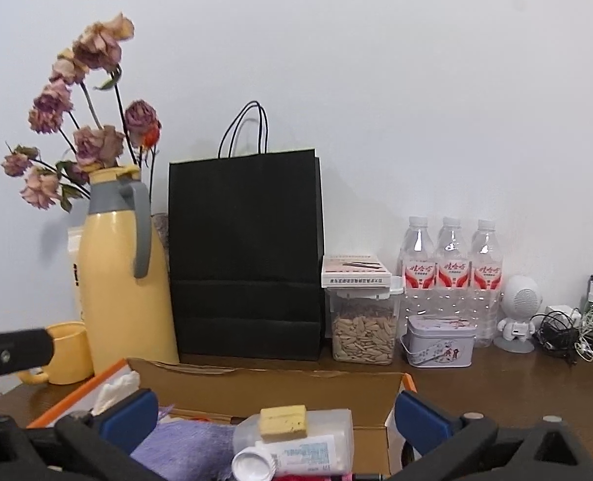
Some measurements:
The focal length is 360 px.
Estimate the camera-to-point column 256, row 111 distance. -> approx. 64.8 centimeters
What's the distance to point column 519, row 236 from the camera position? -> approx. 59.3 centimeters
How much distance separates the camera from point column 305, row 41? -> approx. 62.1 centimeters
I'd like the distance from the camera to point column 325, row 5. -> approx. 60.5 centimeters
